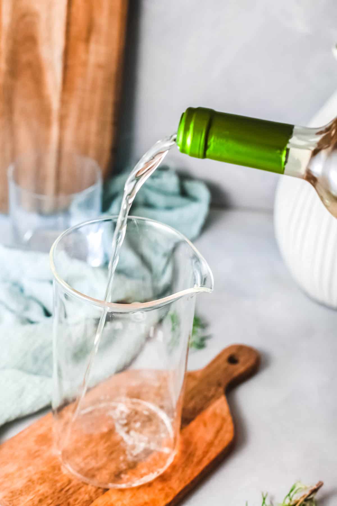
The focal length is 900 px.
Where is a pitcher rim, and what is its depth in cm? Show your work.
Position in the image: (134, 304)
Opposite edges: (50, 261), (213, 283)
Size in pixels = √((213 - 50)² + (283 - 261)²) = 164 px
Physical size ≈ 10.4 cm
Distance from the camera = focal length × physical size / size in pixels = 900 × 10.4 / 164 = 57.1 cm
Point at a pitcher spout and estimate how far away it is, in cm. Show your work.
Position in the image: (202, 275)
Opposite edges: (198, 251), (206, 292)
Size in pixels = √((206 - 198)² + (292 - 251)²) = 42 px
Physical size ≈ 2.8 cm
Distance from the camera = focal length × physical size / size in pixels = 900 × 2.8 / 42 = 60.0 cm
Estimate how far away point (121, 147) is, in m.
0.93
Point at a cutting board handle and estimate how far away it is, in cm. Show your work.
Position in the image: (218, 379)
Opposite edges: (181, 422), (252, 348)
Size in pixels = √((252 - 181)² + (422 - 348)²) = 103 px
Physical size ≈ 8.1 cm
Distance from the camera = focal length × physical size / size in pixels = 900 × 8.1 / 103 = 70.8 cm
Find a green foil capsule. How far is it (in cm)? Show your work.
Position in the image: (234, 139)
Opposite edges: (178, 128), (286, 149)
Size in pixels = √((286 - 178)² + (149 - 128)²) = 110 px
Physical size ≈ 6.6 cm
Distance from the camera = focal length × physical size / size in pixels = 900 × 6.6 / 110 = 54.0 cm
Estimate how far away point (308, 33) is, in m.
0.82
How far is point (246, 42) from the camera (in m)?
0.83
